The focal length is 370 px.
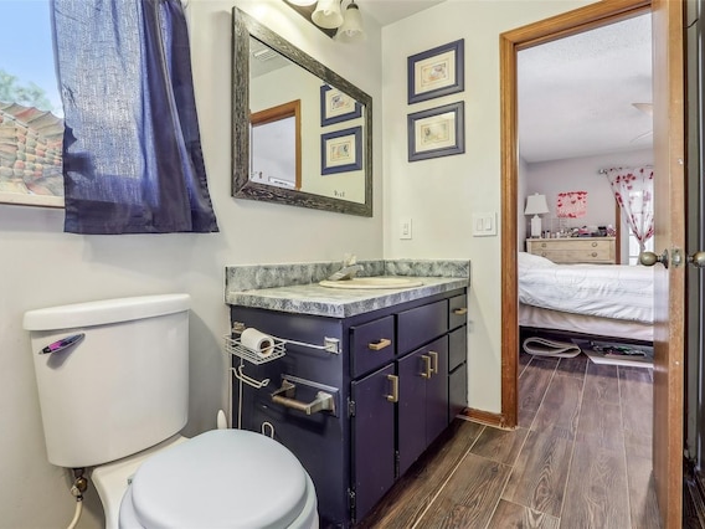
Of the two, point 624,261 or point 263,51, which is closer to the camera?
point 263,51

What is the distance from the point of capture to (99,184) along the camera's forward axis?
980 mm

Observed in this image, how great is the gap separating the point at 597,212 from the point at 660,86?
5.18m

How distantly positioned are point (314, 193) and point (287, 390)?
3.11 feet

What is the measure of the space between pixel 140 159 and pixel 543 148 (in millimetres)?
5435

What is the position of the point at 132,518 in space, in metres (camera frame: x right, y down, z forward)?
(-0.42, 0.48, 0.69)

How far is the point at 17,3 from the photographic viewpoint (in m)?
0.92

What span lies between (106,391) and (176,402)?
0.68 ft

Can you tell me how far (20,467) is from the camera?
900mm

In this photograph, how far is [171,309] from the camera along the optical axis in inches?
40.0

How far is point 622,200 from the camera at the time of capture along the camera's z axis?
17.9 feet

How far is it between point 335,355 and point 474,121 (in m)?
1.51

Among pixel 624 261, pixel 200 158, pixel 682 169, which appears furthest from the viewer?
pixel 624 261

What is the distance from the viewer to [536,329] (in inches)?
145

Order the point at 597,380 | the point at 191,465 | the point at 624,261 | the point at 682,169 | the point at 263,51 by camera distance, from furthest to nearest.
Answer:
the point at 624,261
the point at 597,380
the point at 263,51
the point at 682,169
the point at 191,465

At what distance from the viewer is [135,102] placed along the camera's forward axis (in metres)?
1.04

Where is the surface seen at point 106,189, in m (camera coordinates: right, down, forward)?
(-0.67, -0.20, 0.99)

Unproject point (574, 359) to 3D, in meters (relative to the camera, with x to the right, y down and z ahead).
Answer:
(1.82, 0.78, 3.12)

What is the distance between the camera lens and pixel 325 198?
1819 millimetres

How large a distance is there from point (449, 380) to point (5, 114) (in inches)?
72.1

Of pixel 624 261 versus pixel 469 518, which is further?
pixel 624 261

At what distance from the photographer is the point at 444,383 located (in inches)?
67.7

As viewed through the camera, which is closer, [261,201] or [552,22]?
[261,201]
